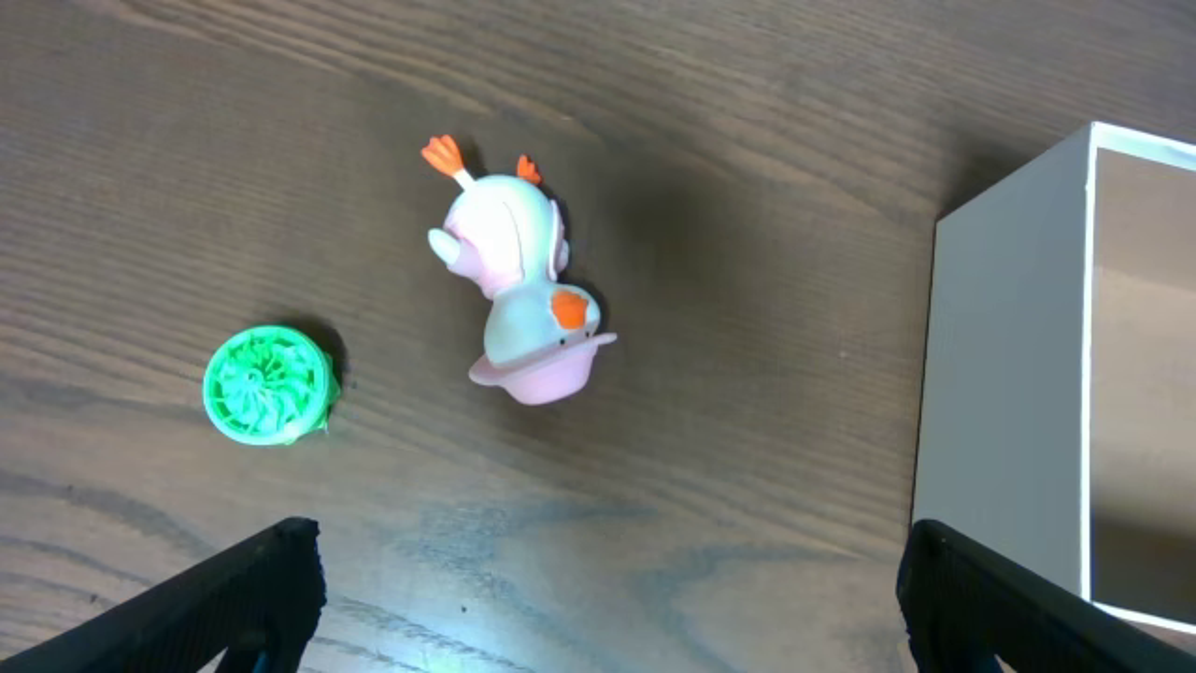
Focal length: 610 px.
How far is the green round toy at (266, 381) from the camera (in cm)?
26.4
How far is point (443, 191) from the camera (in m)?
0.315
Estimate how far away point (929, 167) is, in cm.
34.7
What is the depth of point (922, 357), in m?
0.320
